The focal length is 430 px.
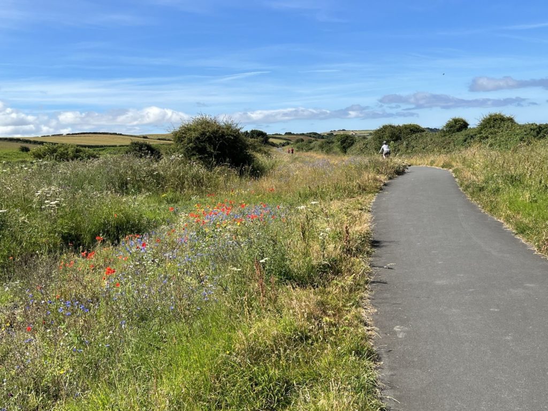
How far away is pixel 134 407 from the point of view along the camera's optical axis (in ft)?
10.3

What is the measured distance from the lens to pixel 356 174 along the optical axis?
15930 mm

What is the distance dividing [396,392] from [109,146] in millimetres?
62843

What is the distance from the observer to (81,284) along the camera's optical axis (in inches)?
242

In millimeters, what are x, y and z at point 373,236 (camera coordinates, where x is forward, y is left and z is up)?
(8562, -1970, -607)

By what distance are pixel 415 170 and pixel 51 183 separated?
1728cm

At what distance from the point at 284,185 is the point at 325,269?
920cm

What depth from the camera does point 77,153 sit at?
108ft

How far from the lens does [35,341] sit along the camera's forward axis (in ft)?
15.4

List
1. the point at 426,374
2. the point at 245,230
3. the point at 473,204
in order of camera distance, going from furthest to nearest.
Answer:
the point at 473,204, the point at 245,230, the point at 426,374

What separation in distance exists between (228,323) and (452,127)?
44.1m

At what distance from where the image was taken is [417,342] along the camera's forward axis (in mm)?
4238

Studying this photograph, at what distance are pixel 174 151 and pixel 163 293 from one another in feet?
49.6

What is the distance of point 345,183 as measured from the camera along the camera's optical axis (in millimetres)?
14406

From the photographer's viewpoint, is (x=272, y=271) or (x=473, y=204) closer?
(x=272, y=271)

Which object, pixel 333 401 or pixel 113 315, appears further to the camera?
pixel 113 315

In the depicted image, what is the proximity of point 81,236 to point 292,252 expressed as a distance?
5863mm

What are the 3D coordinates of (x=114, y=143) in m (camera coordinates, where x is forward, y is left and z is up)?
(65.38, 24.00, 9.32)

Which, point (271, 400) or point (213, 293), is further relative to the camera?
point (213, 293)

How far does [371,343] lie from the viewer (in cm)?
424

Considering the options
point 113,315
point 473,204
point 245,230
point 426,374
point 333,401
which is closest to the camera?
point 333,401

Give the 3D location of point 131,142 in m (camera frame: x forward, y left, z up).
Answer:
(32.56, 10.67, 4.72)

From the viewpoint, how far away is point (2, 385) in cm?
402
